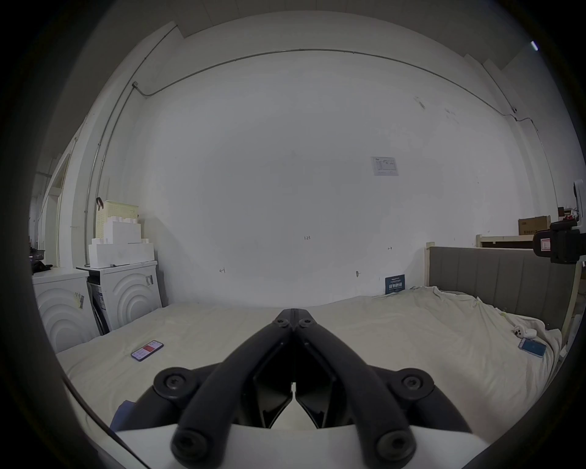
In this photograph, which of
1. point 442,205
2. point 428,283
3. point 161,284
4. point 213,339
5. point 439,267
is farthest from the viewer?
point 161,284

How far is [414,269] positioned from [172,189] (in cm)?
214.4

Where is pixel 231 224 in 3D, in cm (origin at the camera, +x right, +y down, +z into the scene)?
(-45.6, -7.9, 121.8)

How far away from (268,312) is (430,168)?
1.774 meters

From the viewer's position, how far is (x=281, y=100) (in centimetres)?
123.0

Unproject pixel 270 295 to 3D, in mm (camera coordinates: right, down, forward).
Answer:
(-167, 436, 1186)

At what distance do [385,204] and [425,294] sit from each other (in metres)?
0.704

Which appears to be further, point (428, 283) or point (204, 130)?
point (204, 130)

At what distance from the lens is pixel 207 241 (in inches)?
48.23

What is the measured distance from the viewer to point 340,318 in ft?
2.770

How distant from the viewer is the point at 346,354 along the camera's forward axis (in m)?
0.062

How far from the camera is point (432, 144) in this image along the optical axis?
45.70 inches

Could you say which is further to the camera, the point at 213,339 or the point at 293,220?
the point at 293,220

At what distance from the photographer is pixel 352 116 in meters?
1.201

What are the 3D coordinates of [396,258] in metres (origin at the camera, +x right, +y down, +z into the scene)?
(0.782, 0.180, 1.154)

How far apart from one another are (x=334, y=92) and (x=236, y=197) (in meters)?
1.311

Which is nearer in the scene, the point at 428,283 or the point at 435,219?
the point at 428,283

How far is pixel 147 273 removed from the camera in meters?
1.011

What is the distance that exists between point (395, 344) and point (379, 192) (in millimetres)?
1031

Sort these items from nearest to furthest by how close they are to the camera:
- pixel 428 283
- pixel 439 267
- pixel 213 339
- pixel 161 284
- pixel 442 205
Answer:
pixel 213 339 → pixel 439 267 → pixel 428 283 → pixel 442 205 → pixel 161 284

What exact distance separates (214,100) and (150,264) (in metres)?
1.618

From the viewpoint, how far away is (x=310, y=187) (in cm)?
119.9

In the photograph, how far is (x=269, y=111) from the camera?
4.037 ft
